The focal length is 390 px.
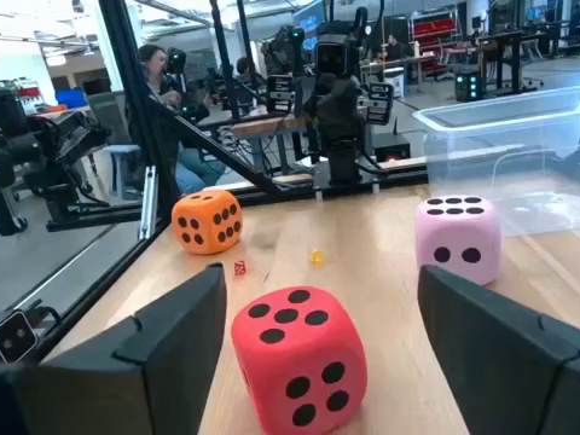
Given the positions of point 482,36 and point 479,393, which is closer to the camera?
point 479,393

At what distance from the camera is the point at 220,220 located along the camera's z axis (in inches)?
22.92

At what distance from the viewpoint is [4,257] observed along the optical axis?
10.327ft

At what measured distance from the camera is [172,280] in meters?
0.54

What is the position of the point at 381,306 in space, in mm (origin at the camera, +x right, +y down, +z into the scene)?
(94, 91, 404)

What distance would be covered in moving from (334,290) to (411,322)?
100 mm

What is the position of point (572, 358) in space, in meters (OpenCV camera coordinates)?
(0.043, 0.022, 0.060)

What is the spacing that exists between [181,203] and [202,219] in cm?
5.1

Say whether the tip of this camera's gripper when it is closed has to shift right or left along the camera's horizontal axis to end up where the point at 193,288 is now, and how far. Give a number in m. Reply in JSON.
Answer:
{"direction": "left", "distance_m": 0.032}

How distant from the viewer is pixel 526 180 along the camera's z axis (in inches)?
17.79

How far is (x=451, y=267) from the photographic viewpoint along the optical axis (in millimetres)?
398

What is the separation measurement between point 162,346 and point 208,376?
3.0 centimetres

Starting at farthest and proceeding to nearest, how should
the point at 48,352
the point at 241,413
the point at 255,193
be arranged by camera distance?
the point at 255,193, the point at 48,352, the point at 241,413

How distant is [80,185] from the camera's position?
841mm

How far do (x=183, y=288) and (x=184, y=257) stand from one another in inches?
21.29

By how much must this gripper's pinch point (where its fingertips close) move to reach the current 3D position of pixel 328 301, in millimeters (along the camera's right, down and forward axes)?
(17, 43, 175)

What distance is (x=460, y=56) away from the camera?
4.52 meters

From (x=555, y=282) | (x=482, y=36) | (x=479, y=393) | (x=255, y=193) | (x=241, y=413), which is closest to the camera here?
(x=479, y=393)

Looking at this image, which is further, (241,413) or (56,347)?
(56,347)

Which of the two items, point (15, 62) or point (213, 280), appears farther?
point (15, 62)

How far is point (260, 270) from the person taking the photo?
524 millimetres

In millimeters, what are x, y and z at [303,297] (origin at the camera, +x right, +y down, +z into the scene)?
(11, 61, 297)

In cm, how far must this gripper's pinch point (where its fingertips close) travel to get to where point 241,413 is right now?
24.4

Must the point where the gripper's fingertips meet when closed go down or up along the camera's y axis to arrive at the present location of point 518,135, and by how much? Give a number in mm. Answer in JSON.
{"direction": "up", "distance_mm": 106}

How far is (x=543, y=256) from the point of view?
43.6 centimetres

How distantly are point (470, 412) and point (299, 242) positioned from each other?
0.50 meters

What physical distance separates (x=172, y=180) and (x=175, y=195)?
0.101 feet
